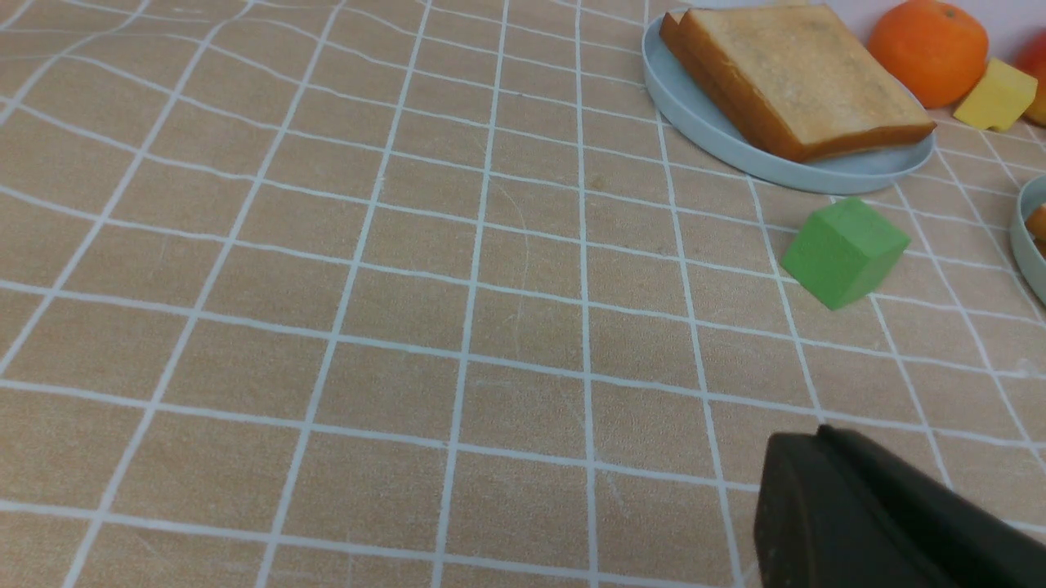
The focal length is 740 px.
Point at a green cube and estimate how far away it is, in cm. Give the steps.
Location: (847, 247)
Endpoints: (811, 292), (875, 211)
Size in the image = sqrt((875 - 811)^2 + (292 - 211)^2) = 103 px
Real size: about 4.6 cm
Distance from the camera = focal length * real size / size in the image = 740 * 4.6 / 103 = 33.0 cm
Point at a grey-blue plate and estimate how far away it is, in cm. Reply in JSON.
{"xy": [862, 172], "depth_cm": 41.1}
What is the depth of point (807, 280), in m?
0.34
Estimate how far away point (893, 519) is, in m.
0.09
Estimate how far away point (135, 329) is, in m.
0.25
